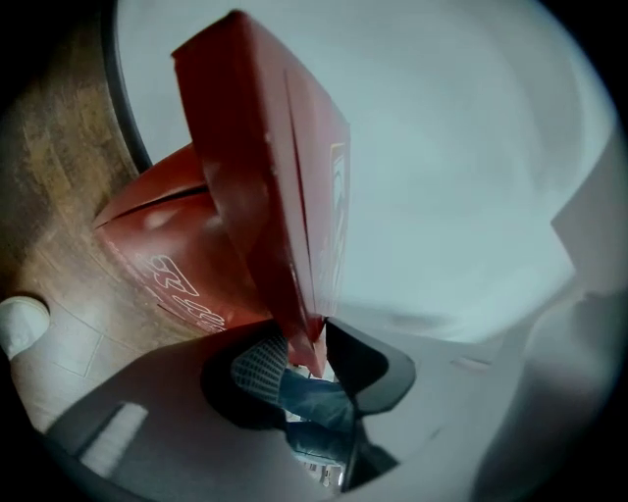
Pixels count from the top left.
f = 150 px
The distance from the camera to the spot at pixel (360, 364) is 6.7 cm.
